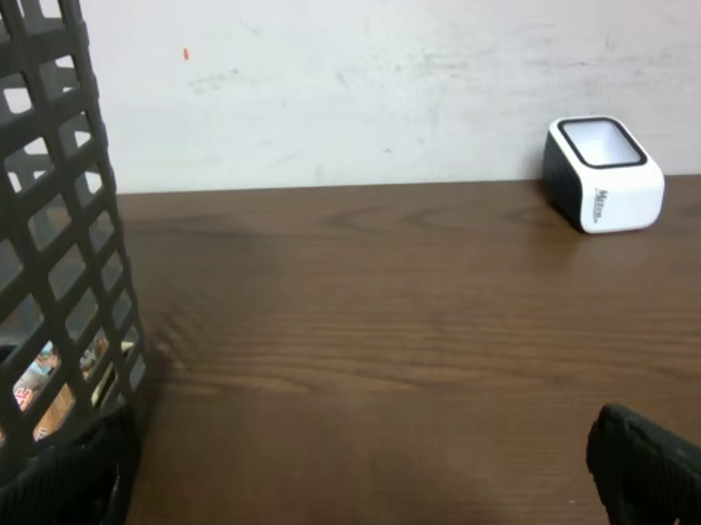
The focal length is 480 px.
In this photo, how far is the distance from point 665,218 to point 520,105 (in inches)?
7.98

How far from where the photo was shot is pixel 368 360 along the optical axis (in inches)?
13.51

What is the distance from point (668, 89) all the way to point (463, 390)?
0.469m

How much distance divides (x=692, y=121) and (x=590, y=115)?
125 mm

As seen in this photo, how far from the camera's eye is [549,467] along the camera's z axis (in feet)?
0.863

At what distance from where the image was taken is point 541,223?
1.651ft

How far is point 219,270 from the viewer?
457 mm

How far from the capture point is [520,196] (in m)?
0.562

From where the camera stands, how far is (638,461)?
78 mm

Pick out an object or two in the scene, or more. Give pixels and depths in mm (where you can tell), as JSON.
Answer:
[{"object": "basket wall", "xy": [8, 250]}, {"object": "scanner", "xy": [603, 174], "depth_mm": 456}]

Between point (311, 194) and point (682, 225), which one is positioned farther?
point (311, 194)

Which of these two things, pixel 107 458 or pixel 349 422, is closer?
pixel 107 458

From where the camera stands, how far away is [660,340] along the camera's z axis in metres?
0.342

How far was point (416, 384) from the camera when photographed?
0.321m

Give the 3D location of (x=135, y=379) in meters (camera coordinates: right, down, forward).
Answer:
(-0.136, 0.074, 0.301)

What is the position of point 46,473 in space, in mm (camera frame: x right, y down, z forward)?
(-47, 32, 73)

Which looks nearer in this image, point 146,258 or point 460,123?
point 146,258

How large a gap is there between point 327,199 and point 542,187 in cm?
26.5
